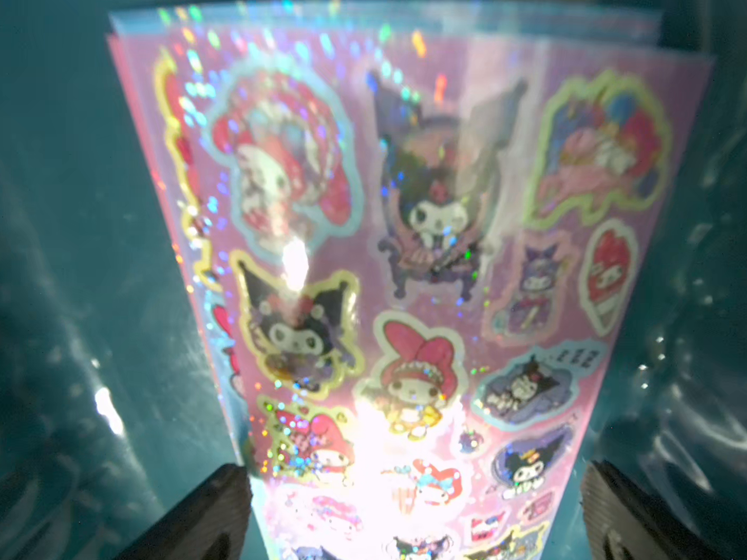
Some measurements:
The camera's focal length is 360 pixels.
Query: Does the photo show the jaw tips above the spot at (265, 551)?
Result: Yes.
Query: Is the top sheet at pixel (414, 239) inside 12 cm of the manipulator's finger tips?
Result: Yes.
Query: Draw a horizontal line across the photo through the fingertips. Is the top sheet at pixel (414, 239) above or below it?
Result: Above.
